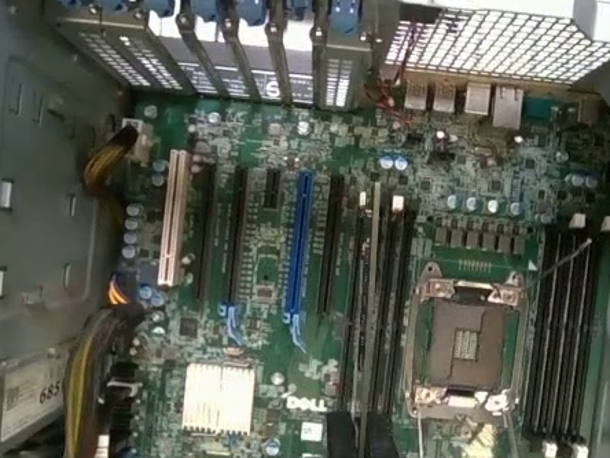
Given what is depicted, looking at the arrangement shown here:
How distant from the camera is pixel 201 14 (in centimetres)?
23.5

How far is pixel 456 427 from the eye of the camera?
347 millimetres

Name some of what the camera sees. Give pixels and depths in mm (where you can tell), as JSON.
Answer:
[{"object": "socket", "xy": [465, 344], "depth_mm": 349}, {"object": "ram", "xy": [368, 301]}]

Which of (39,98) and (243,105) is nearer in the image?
(39,98)

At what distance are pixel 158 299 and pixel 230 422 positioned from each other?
0.093 m

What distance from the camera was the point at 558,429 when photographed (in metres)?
0.346

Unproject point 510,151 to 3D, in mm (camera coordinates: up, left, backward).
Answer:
(50, -134, -352)

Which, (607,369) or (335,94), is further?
(607,369)

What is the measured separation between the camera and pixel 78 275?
0.311 m

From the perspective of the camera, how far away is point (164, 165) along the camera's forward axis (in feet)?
1.154

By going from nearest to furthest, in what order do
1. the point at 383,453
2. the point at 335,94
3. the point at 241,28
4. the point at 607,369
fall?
the point at 383,453 → the point at 241,28 → the point at 335,94 → the point at 607,369

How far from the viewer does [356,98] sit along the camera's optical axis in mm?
328

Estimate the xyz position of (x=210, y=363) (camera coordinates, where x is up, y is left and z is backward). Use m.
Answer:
(-0.088, 0.061, -0.348)

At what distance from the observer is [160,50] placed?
279 mm

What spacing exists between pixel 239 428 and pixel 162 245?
12.8cm

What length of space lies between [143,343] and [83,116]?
14.5 centimetres

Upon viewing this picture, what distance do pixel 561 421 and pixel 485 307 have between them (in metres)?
0.093

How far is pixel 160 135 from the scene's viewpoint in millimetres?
357
